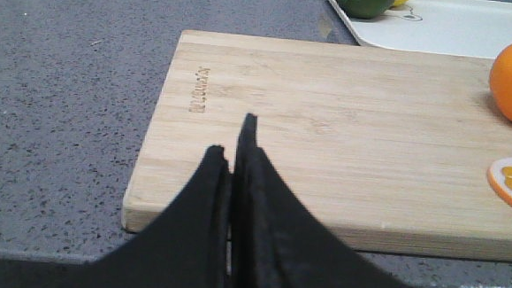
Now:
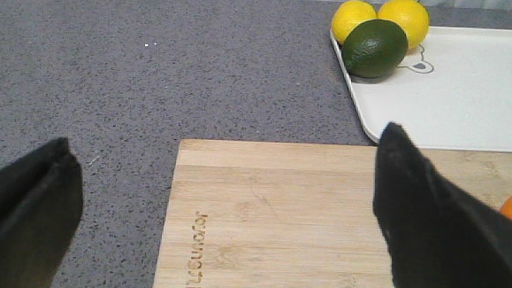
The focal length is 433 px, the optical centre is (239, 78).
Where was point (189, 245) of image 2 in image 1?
[193, 83]
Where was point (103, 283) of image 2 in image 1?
[105, 110]
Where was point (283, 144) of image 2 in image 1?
[282, 39]
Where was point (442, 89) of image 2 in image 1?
[431, 30]
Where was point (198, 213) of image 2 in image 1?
[201, 67]
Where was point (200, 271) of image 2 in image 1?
[204, 97]
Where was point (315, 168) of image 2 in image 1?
[314, 53]
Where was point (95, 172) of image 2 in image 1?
[96, 49]
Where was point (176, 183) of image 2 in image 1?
[179, 51]
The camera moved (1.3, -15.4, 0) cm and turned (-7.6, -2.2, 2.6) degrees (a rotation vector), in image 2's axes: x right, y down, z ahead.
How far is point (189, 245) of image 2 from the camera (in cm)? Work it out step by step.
Match in image 1: (193, 83)
Lens distortion: small
With the camera's turn undone = (193, 83) rotated by (7.6, 2.2, -2.6) degrees = (208, 27)
Disparity in y = 27 - 245 = -218 px
Pixels from centre = 27 - 78 = -51 px
Depth = (focal length · move down - pixels from centre · move ahead) / disparity = (433 · (-15.4) - (-51) · 0) / (-218) = (-6668.2 - 0) / (-218) = -6668.2 / (-218) = 30.6 cm
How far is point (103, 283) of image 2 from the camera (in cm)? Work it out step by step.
Match in image 1: (105, 110)
Lens distortion: small
With the camera's turn undone = (105, 110) rotated by (7.6, 2.2, -2.6) degrees = (124, 58)
Disparity in y = 58 - 283 = -225 px
Pixels from centre = 58 - 78 = -20 px
Depth = (focal length · move down - pixels from centre · move ahead) / disparity = (433 · (-15.4) - (-20) · 0) / (-225) = (-6668.2 - 0) / (-225) = -6668.2 / (-225) = 29.6 cm
